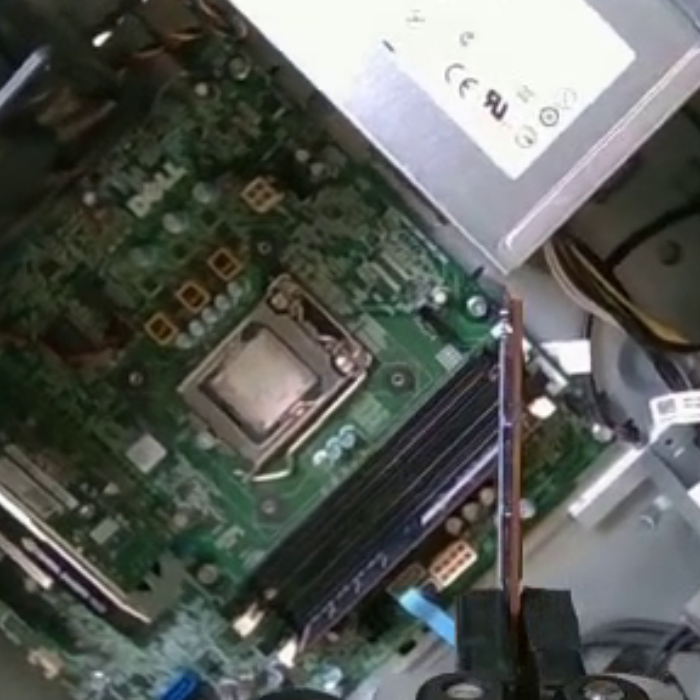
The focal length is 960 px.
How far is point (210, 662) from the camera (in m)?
0.403
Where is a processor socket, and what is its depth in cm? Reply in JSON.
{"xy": [285, 365], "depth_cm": 38.3}
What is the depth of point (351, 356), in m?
0.384
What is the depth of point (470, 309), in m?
0.383
